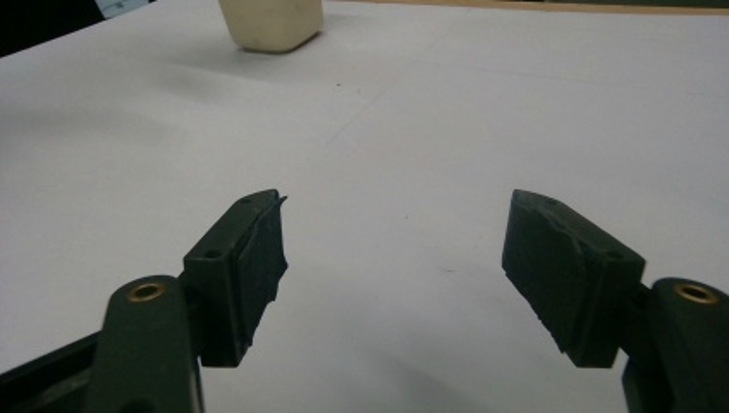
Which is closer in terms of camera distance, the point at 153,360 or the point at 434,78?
the point at 153,360

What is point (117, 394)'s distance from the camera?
4.7 centimetres

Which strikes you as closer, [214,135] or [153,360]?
[153,360]

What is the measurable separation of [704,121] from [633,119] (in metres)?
0.04

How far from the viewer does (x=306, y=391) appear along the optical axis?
131 mm

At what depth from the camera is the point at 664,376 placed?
0.06 meters

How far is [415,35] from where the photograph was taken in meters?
0.36

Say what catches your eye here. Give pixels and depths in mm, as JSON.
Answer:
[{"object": "box", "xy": [270, 24], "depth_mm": 343}]

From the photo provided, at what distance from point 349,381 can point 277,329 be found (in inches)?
1.45

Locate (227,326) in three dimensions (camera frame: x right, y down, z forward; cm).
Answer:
(-2.6, 2.3, 7.1)

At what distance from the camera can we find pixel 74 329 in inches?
6.33

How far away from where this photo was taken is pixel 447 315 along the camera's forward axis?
0.15 metres

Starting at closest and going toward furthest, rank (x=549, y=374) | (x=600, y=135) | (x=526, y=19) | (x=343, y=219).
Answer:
(x=549, y=374) → (x=343, y=219) → (x=600, y=135) → (x=526, y=19)

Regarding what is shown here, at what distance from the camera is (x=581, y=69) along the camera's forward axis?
0.28 metres

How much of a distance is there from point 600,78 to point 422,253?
204 mm

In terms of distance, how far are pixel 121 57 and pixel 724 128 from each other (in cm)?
52.9

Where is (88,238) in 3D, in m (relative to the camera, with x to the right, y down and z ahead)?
(-0.150, 0.018, 0.203)

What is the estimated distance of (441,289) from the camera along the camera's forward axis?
15.5 centimetres
